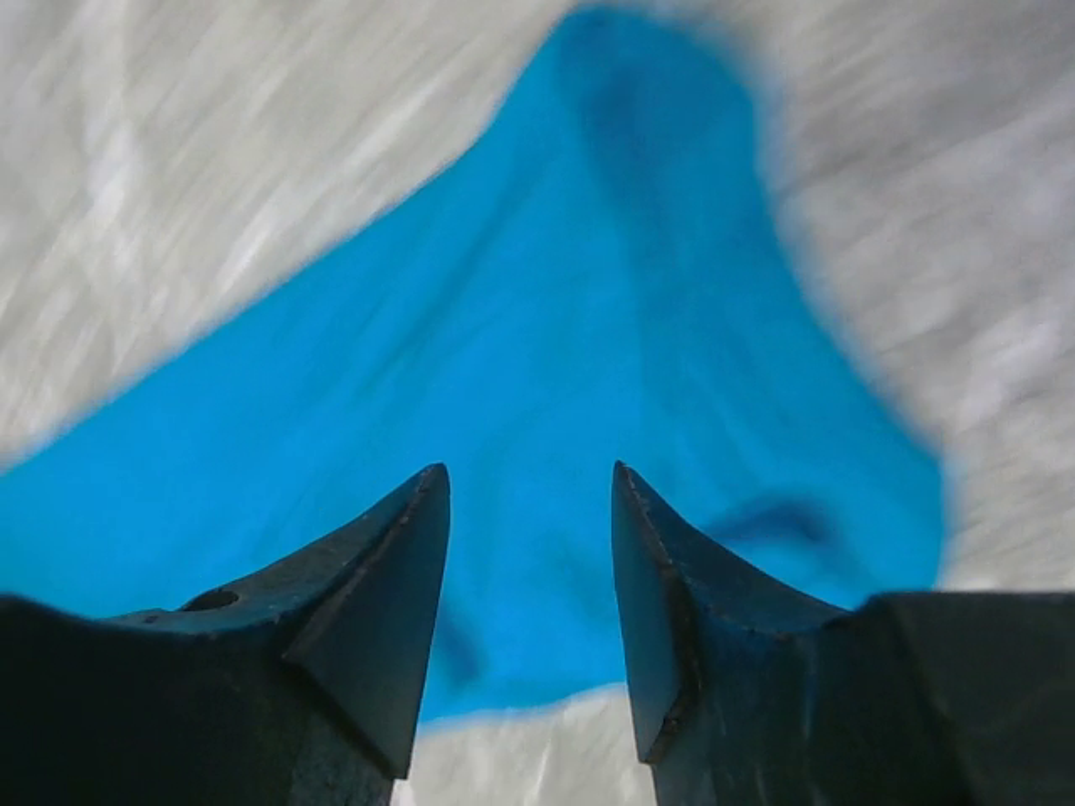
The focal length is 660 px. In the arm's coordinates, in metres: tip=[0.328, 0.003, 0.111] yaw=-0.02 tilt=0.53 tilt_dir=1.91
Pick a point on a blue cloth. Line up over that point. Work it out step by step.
Blue cloth: pixel (580, 303)
Spot straight below the gripper: (597, 348)
Error right in the image ≈ -0.006 m
Error up in the image ≈ 0.017 m
Image right, in the arm's axes = (cos(yaw), sin(yaw)) = (cos(-0.02), sin(-0.02)) = (1.000, -0.020)
Image up, in the arm's axes = (-sin(yaw), cos(yaw)) = (0.020, 1.000)
Move = error right × image right + error up × image up = -0.006 × (1.000, -0.020) + 0.017 × (0.020, 1.000) = (-0.006, 0.017) m
Goal = tip + move = (0.328, 0.003) + (-0.006, 0.017) = (0.322, 0.020) m
Distance to move = √((-0.006)² + 0.017²) = 0.018 m
Lined up to begin with (within 0.02 m)? 0.018 < 0.02, so yes
